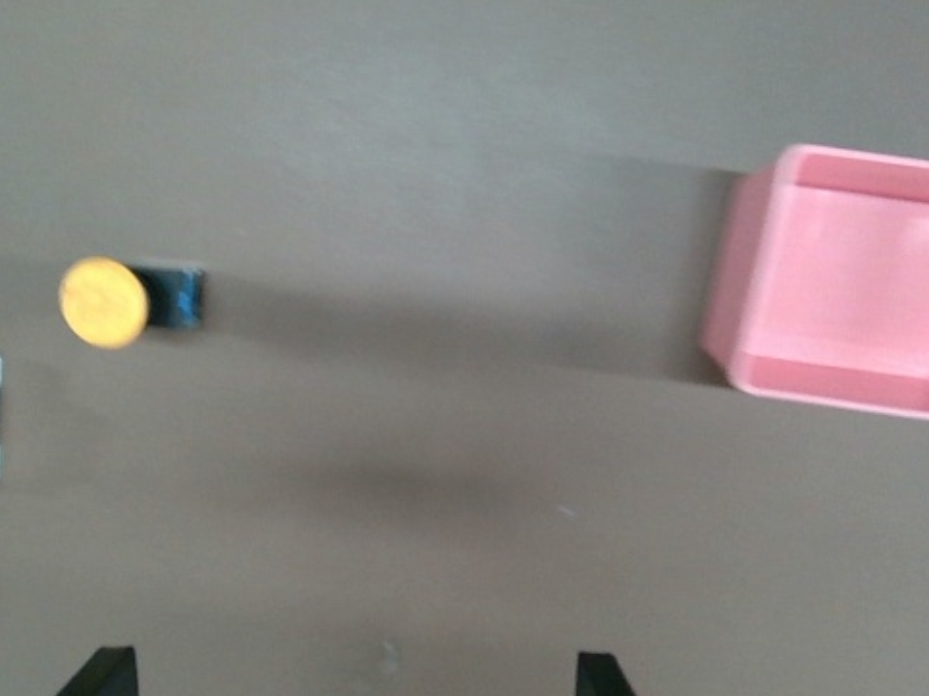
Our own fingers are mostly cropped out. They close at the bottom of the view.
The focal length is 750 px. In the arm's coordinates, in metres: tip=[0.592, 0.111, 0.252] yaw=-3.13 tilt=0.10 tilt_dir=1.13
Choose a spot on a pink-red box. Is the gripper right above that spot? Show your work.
Pink-red box: pixel (874, 290)
Spot straight below the gripper: (409, 412)
Offset right in the image ≈ 0.250 m
Offset up in the image ≈ 0.065 m
Image right, in the arm's axes = (cos(yaw), sin(yaw)) = (cos(-3.13), sin(-3.13)) = (-1.000, -0.012)
Image up, in the arm's axes = (-sin(yaw), cos(yaw)) = (0.012, -1.000)
Move = offset right · image right + offset up · image up = 0.250 · (-1.000, -0.012) + 0.065 · (0.012, -1.000) = (-0.249, -0.068) m
Target = tip + move = (0.592, 0.111) + (-0.249, -0.068) = (0.343, 0.043) m
Distance to move = √((-0.249)² + (-0.068)²) = 0.258 m
Lined up (within 0.02 m)? 0.258 ≥ 0.02, so no
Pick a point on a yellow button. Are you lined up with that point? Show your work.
Yellow button: pixel (105, 301)
Spot straight below the gripper: (409, 412)
Offset right in the image ≈ -0.130 m
Offset up in the image ≈ 0.070 m
Image right, in the arm's axes = (cos(yaw), sin(yaw)) = (cos(-3.13), sin(-3.13)) = (-1.000, -0.012)
Image up, in the arm's axes = (-sin(yaw), cos(yaw)) = (0.012, -1.000)
Move = offset right · image right + offset up · image up = -0.130 · (-1.000, -0.012) + 0.070 · (0.012, -1.000) = (0.131, -0.068) m
Target = tip + move = (0.592, 0.111) + (0.131, -0.068) = (0.723, 0.043) m
Distance to move = √(0.131² + (-0.068)²) = 0.148 m
Lined up (within 0.02 m)? 0.148 ≥ 0.02, so no
